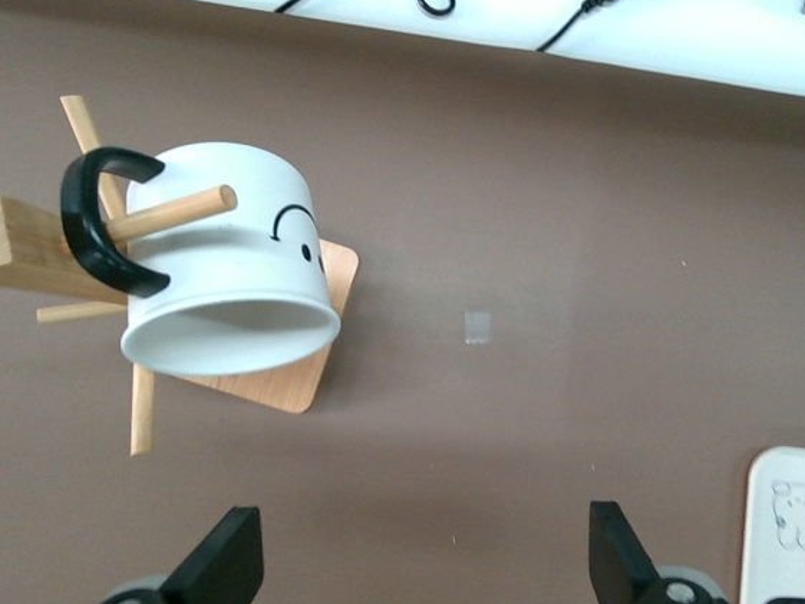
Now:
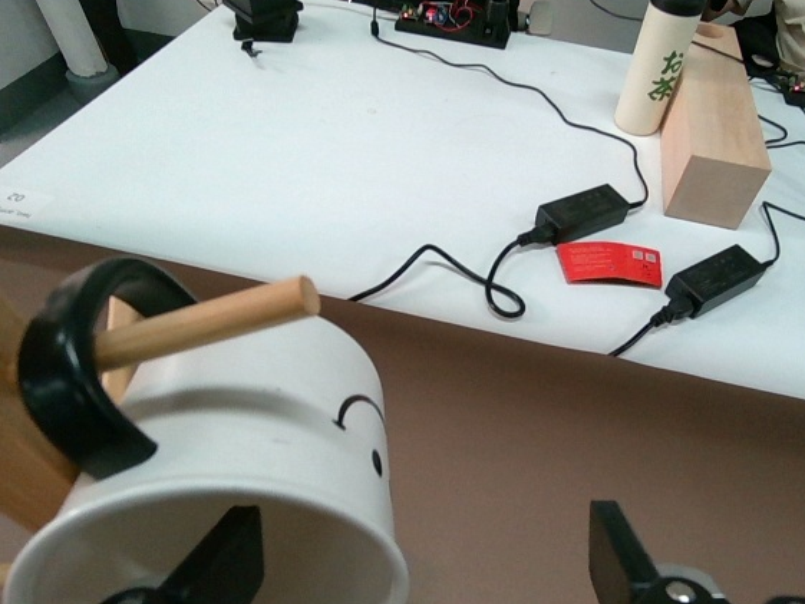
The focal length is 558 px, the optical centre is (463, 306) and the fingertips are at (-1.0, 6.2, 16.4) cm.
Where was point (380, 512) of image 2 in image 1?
[314, 286]
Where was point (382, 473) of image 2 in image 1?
[311, 258]
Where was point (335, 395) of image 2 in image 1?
[268, 215]
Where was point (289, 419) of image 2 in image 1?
[241, 245]
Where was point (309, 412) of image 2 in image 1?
[253, 236]
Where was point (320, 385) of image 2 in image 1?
[257, 211]
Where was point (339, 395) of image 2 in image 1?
[271, 214]
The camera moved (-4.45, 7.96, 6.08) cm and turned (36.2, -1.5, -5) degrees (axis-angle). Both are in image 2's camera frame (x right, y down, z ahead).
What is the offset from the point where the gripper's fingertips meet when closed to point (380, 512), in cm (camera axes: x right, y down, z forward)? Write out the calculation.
In image 1: (314, 286)
Lens distortion: small
Corrected for the turn = (314, 286) rotated by (-36.2, 1.5, 5) degrees = (287, 666)
Disparity in y = 666 - 512 = 154 px
Pixels from centre = 666 - 306 = 360 px
Depth = (focal length × move down - pixels from centre × move ahead) / disparity = (558 × 7.96 - 360 × 6.08) / 154 = (4441.68 - 2188.8) / 154 = 2252.88 / 154 = 14.6 cm
Right of the camera = (x - centre x) × depth / focal length = (380 - 463) × 14.6 / 558 = -2.2 cm
Down from the camera = (y - centre y) × depth / focal length = (512 - 306) × 14.6 / 558 = 5.4 cm
From the fingertips = (right, down, depth) - fingertips = (-2.2, 5.4, 14.6) - (-1.0, 6.2, 16.4) = (-1.2, -0.8, -1.8) cm
Between the fingers? yes
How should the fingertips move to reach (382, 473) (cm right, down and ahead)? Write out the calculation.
In image 1: (311, 258)
Lens distortion: small
Corrected for the turn = (311, 258) rotated by (-36.2, 1.5, 5) degrees = (293, 627)
Disparity in y = 627 - 473 = 154 px
Pixels from centre = 627 - 306 = 321 px
Depth = (focal length × move down - pixels from centre × move ahead) / disparity = (558 × 7.96 - 321 × 6.08) / 154 = (4441.68 - 1951.68) / 154 = 2490 / 154 = 16.2 cm
Right of the camera = (x - centre x) × depth / focal length = (382 - 463) × 16.2 / 558 = -2.4 cm
Down from the camera = (y - centre y) × depth / focal length = (473 - 306) × 16.2 / 558 = 4.8 cm
From the fingertips = (right, down, depth) - fingertips = (-2.4, 4.8, 16.2) - (-1.0, 6.2, 16.4) = (-1.4, -1.4, -0.2) cm
Between the fingers? maybe
